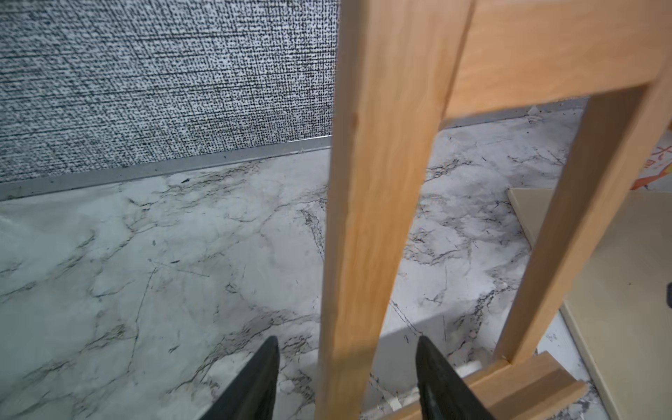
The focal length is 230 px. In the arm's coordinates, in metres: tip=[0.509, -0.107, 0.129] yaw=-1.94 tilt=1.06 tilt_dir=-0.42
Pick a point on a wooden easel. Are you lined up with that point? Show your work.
Wooden easel: at (435, 58)
Where the gripper would land, going straight down: (330, 364)
Gap right in the picture ≈ 0.010 m
Gap up in the picture ≈ 0.038 m
Picture right, in the arm's axes = (cos(yaw), sin(yaw)) = (cos(-1.94), sin(-1.94)) = (-0.361, -0.933)
Picture up, in the arm's axes = (-sin(yaw), cos(yaw)) = (0.933, -0.361)
Move = gap right × picture right + gap up × picture up = 0.010 × (-0.361, -0.933) + 0.038 × (0.933, -0.361) = (0.032, -0.023) m
Goal = tip + move = (0.509, -0.107) + (0.032, -0.023) = (0.541, -0.130) m
Length of the move = √(0.032² + (-0.023)²) = 0.039 m
Lined up (within 0.02 m)? 0.039 ≥ 0.02, so no
